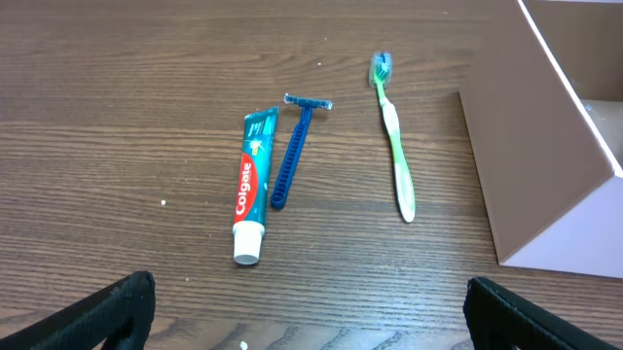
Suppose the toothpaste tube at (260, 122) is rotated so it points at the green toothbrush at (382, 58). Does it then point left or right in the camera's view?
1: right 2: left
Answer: 1
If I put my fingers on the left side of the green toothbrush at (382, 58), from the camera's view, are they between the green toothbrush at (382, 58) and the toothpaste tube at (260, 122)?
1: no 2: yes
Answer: 2
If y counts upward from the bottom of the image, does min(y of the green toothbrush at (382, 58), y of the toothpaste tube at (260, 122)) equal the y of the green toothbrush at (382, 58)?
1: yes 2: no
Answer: 2
